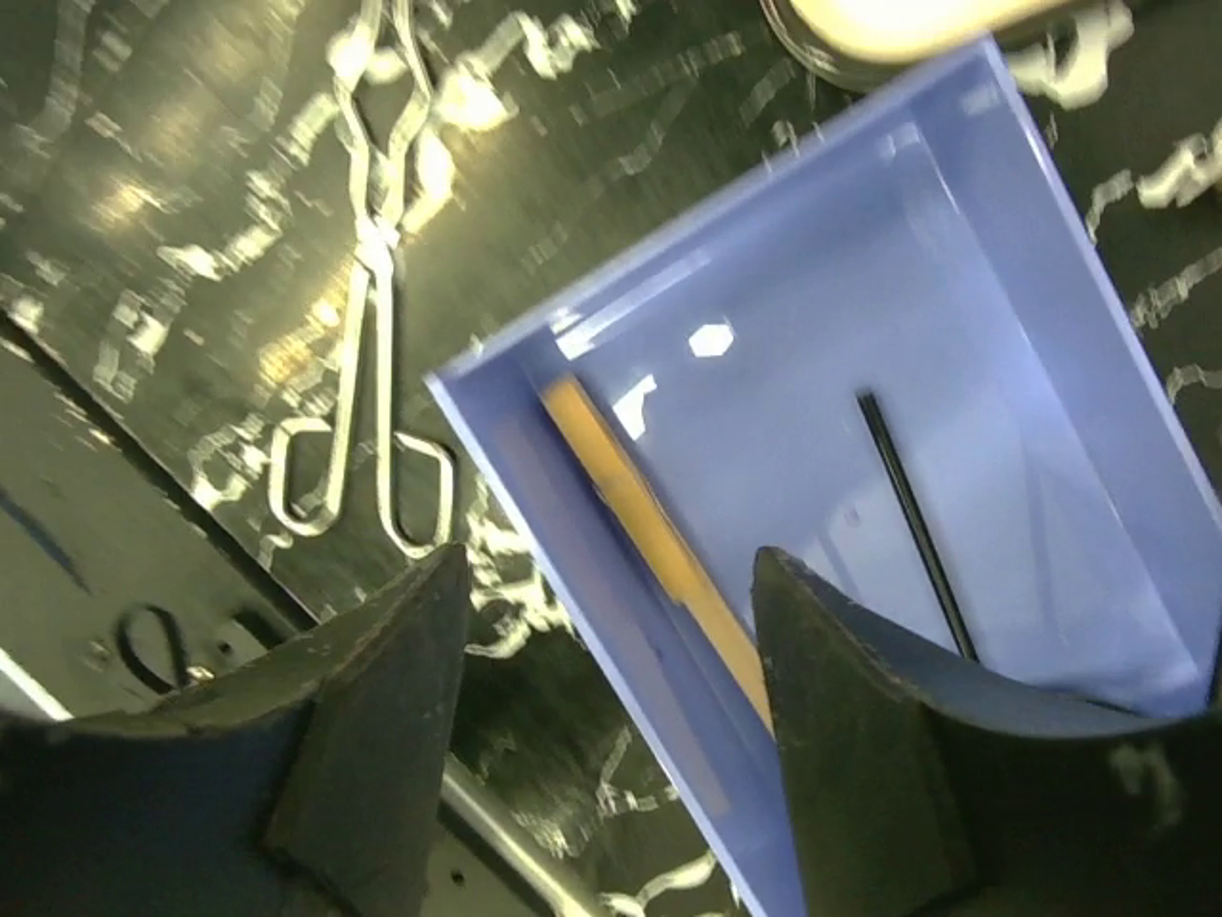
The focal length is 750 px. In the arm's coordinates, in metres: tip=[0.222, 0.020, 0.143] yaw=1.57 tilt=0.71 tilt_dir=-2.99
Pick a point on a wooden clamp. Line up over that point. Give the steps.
Wooden clamp: pixel (650, 537)
Spot straight below the gripper: (661, 459)
Offset right in the picture ≈ -0.003 m
Offset up in the picture ≈ -0.026 m
Picture right, in the arm's axes = (cos(yaw), sin(yaw)) = (cos(1.57), sin(1.57)) = (0.001, 1.000)
Picture up, in the arm's axes = (-sin(yaw), cos(yaw)) = (-1.000, 0.001)
Move = offset right × picture right + offset up × picture up = -0.003 × (0.001, 1.000) + (-0.026) × (-1.000, 0.001) = (0.026, -0.003) m
Target = tip + move = (0.222, 0.020) + (0.026, -0.003) = (0.248, 0.017) m
Distance to move = √(0.026² + (-0.003)²) = 0.026 m
Lined up before moving (within 0.02 m)? 0.026 ≥ 0.02, so no
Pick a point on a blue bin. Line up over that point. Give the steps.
Blue bin: pixel (1070, 251)
Spot straight below the gripper: (661, 459)
Offset right in the picture ≈ 0.109 m
Offset up in the picture ≈ 0.065 m
Picture right, in the arm's axes = (cos(yaw), sin(yaw)) = (cos(1.57), sin(1.57)) = (0.001, 1.000)
Picture up, in the arm's axes = (-sin(yaw), cos(yaw)) = (-1.000, 0.001)
Move = offset right × picture right + offset up × picture up = 0.109 × (0.001, 1.000) + 0.065 × (-1.000, 0.001) = (-0.065, 0.109) m
Target = tip + move = (0.222, 0.020) + (-0.065, 0.109) = (0.157, 0.129) m
Distance to move = √((-0.065)² + 0.109²) = 0.127 m
Lined up before moving (within 0.02 m)? 0.127 ≥ 0.02, so no
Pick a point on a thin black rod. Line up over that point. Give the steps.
Thin black rod: pixel (917, 526)
Spot straight below the gripper: (661, 459)
Offset right in the picture ≈ 0.092 m
Offset up in the picture ≈ -0.022 m
Picture right, in the arm's axes = (cos(yaw), sin(yaw)) = (cos(1.57), sin(1.57)) = (0.001, 1.000)
Picture up, in the arm's axes = (-sin(yaw), cos(yaw)) = (-1.000, 0.001)
Move = offset right × picture right + offset up × picture up = 0.092 × (0.001, 1.000) + (-0.022) × (-1.000, 0.001) = (0.022, 0.092) m
Target = tip + move = (0.222, 0.020) + (0.022, 0.092) = (0.244, 0.112) m
Distance to move = √(0.022² + 0.092²) = 0.095 m
Lined up before moving (within 0.02 m)? 0.095 ≥ 0.02, so no
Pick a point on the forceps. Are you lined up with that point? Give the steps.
Forceps: pixel (373, 287)
Spot straight below the gripper: (661, 459)
Offset right in the picture ≈ -0.111 m
Offset up in the picture ≈ 0.066 m
Picture right, in the arm's axes = (cos(yaw), sin(yaw)) = (cos(1.57), sin(1.57)) = (0.001, 1.000)
Picture up, in the arm's axes = (-sin(yaw), cos(yaw)) = (-1.000, 0.001)
Move = offset right × picture right + offset up × picture up = -0.111 × (0.001, 1.000) + 0.066 × (-1.000, 0.001) = (-0.066, -0.111) m
Target = tip + move = (0.222, 0.020) + (-0.066, -0.111) = (0.156, -0.091) m
Distance to move = √((-0.066)² + (-0.111)²) = 0.129 m
Lined up (within 0.02 m)? 0.129 ≥ 0.02, so no
